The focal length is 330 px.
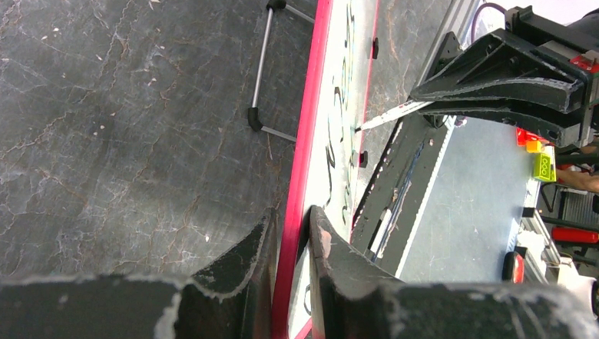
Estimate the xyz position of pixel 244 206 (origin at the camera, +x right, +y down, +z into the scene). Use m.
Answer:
(-0.057, 0.038, 0.341)

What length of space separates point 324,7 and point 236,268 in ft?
0.356

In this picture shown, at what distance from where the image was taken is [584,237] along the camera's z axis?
94.30 inches

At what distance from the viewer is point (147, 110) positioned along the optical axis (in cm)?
28.5

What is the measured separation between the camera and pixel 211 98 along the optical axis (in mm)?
323

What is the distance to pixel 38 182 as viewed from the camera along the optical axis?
0.235 meters

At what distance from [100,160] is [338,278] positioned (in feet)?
0.832

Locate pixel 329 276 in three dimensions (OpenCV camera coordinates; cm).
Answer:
(0.7, 2.4, 7.3)

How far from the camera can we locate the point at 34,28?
23.8 centimetres

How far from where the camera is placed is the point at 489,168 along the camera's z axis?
72.5cm

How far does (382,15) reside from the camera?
0.510 meters

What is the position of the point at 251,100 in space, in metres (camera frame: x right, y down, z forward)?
(-0.051, -0.073, 0.352)

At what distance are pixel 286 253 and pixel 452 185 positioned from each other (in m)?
0.579

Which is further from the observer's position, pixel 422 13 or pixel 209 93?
pixel 422 13

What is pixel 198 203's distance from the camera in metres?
0.310

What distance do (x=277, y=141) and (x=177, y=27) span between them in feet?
0.490

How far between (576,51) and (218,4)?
0.304 m

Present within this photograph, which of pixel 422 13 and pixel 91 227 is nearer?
pixel 91 227

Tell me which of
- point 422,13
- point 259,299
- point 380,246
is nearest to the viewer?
point 259,299

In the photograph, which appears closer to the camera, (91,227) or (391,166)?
(91,227)

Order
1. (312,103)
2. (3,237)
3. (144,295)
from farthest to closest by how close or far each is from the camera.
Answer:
(3,237) > (312,103) > (144,295)

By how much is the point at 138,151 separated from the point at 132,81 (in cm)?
6.0

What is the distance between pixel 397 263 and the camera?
49.7 centimetres
